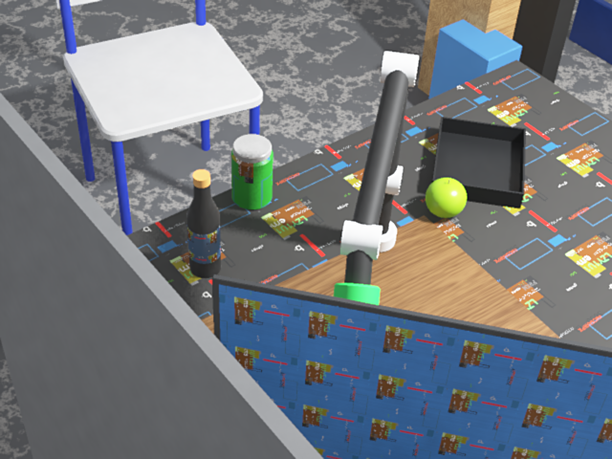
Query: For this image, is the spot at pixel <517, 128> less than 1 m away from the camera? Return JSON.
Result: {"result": false}
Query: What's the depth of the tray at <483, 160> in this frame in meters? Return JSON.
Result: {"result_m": 2.12}
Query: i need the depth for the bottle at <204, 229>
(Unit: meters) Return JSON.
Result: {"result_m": 1.74}
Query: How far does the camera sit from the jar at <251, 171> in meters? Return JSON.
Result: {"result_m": 1.90}
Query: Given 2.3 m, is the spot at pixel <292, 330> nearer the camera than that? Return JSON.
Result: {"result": true}
